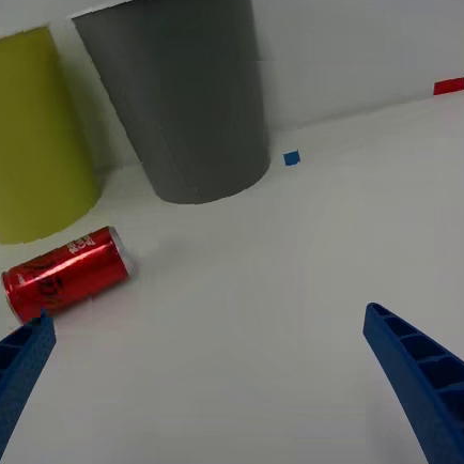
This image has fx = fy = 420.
Prompt: Of the red can and the gray bin near (184, 102), which one is farther from the camera?
Response: gray bin

Prompt: Would the red can go between two walls 4 in apart?
Response: yes

Prompt: How long is the red can from one end to the other, in inches? Roughly is fine. Leave out the unit.
Response: 4

Prompt: What's the camera depth reading for the light green bin near (19, 138), in inches? Roughly is fine. Leave out the unit.
Response: 18

